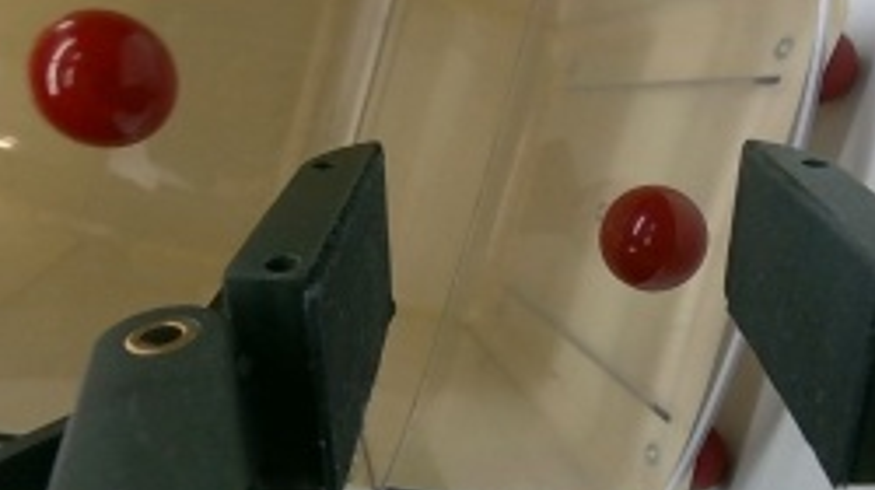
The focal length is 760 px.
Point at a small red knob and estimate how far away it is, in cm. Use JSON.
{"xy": [652, 236], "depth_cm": 12.1}
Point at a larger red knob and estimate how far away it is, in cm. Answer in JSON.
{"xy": [103, 78], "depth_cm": 9.2}
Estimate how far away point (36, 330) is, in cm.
16.7
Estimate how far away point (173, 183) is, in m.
0.263
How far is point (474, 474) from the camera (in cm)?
16.2
